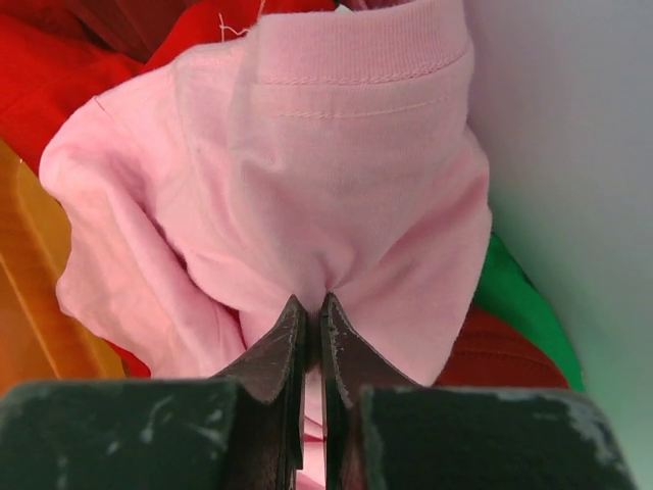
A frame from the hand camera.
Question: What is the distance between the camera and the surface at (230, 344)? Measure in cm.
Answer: ~20.0 centimetres

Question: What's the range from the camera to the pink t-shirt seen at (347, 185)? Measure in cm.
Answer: ~12.9 centimetres

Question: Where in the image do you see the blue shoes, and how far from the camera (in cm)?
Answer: Not in the image

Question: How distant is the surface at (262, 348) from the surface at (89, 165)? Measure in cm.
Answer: ~18.3 centimetres

